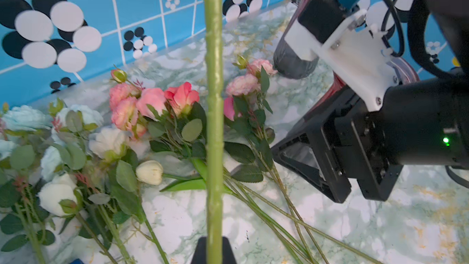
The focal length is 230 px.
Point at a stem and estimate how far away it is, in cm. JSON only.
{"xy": [104, 250], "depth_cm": 33.4}
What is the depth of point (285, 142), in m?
0.21
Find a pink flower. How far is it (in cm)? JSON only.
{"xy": [182, 97], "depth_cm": 44.5}
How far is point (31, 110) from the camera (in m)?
0.41
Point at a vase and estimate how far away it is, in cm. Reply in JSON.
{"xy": [294, 68], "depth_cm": 54.7}
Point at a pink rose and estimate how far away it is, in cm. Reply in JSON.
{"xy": [152, 97], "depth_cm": 41.3}
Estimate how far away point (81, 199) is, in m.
0.35
